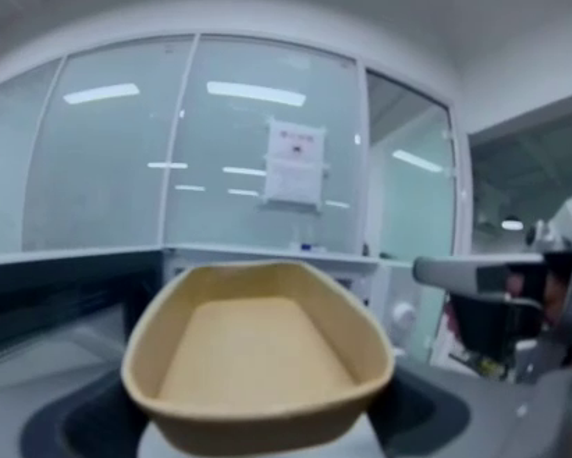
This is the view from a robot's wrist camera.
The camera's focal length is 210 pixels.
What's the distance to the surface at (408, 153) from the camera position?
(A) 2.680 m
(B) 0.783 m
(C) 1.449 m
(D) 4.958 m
C
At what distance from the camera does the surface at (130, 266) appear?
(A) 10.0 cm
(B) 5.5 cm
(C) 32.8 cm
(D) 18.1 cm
D
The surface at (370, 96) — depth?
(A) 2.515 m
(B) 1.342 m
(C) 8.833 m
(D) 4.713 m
B
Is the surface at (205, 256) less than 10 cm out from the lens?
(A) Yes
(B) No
B
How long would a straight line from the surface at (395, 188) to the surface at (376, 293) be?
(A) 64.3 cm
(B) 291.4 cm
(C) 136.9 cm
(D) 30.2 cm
C
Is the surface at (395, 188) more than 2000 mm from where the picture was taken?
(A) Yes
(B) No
B
